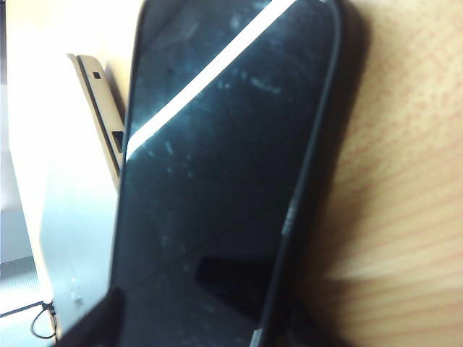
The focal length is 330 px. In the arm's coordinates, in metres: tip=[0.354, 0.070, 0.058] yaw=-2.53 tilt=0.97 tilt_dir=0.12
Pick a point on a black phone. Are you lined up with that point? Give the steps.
Black phone: pixel (243, 86)
Going straight down, the gripper lands at: (207, 299)
Error right in the picture: about 0.011 m
Error up in the picture: about 0.059 m
Picture right, in the arm's axes = (cos(yaw), sin(yaw)) = (cos(-2.53), sin(-2.53)) = (-0.819, -0.574)
Picture up, in the arm's axes = (-sin(yaw), cos(yaw)) = (0.574, -0.819)
Move = error right * picture right + error up * picture up = 0.011 * (-0.819, -0.574) + 0.059 * (0.574, -0.819) = (0.025, -0.055) m
Target = tip + move = (0.354, 0.070) + (0.025, -0.055) = (0.379, 0.015) m
Length of the move = sqrt(0.025^2 + (-0.055)^2) = 0.060 m
Lined up (within 0.02 m)? 0.060 >= 0.02, so no
